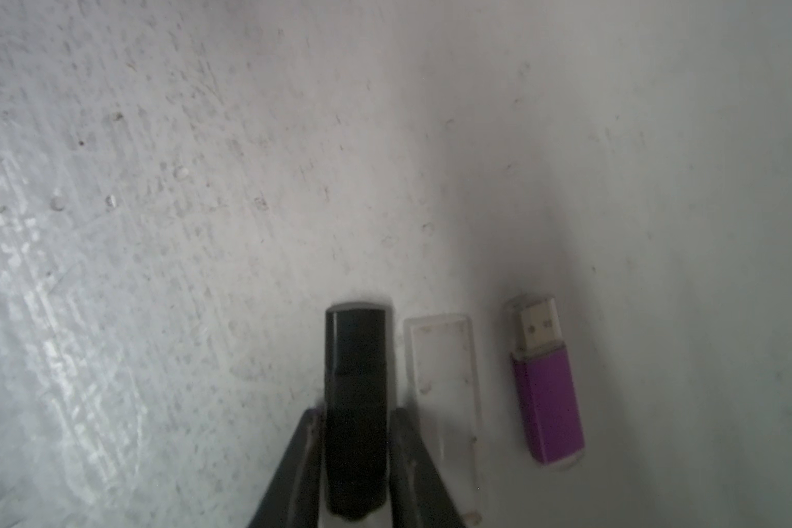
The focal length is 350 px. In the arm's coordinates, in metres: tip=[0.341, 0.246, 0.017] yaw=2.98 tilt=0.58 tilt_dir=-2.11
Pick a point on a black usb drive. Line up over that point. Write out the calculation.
Black usb drive: pixel (354, 347)
Spot straight below the gripper: (357, 428)
Offset right in the image ≈ -0.001 m
Offset up in the image ≈ 0.021 m
Image right, in the arm's axes = (cos(yaw), sin(yaw)) = (cos(2.98), sin(2.98)) = (-0.987, 0.161)
Image up, in the arm's axes = (-sin(yaw), cos(yaw)) = (-0.161, -0.987)
Move = offset right · image right + offset up · image up = -0.001 · (-0.987, 0.161) + 0.021 · (-0.161, -0.987) = (-0.002, -0.021) m
Target = tip + move = (0.341, 0.246) + (-0.002, -0.021) = (0.339, 0.225) m
Distance to move = √((-0.002)² + (-0.021)²) = 0.021 m
Lined up before moving (within 0.02 m)? 0.021 ≥ 0.02, so no
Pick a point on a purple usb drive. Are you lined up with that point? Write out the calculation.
Purple usb drive: pixel (548, 394)
Spot straight below the gripper: (357, 428)
Offset right in the image ≈ 0.060 m
Offset up in the image ≈ 0.004 m
Image right, in the arm's axes = (cos(yaw), sin(yaw)) = (cos(2.98), sin(2.98)) = (-0.987, 0.161)
Image up, in the arm's axes = (-sin(yaw), cos(yaw)) = (-0.161, -0.987)
Move = offset right · image right + offset up · image up = 0.060 · (-0.987, 0.161) + 0.004 · (-0.161, -0.987) = (-0.060, 0.006) m
Target = tip + move = (0.341, 0.246) + (-0.060, 0.006) = (0.281, 0.252) m
Distance to move = √((-0.060)² + 0.006²) = 0.060 m
Lined up (within 0.02 m)? 0.060 ≥ 0.02, so no
